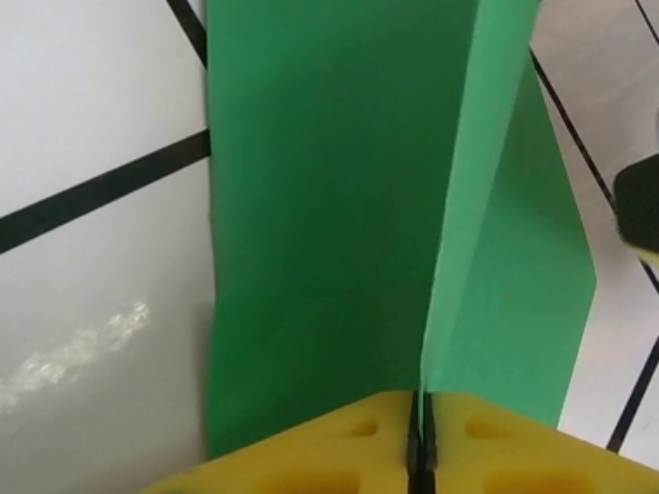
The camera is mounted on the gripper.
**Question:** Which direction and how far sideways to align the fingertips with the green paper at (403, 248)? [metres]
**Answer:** 0.003 m to the left

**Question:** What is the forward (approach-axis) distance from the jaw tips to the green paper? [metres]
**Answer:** 0.033 m

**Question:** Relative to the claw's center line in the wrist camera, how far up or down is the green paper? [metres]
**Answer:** 0.007 m up

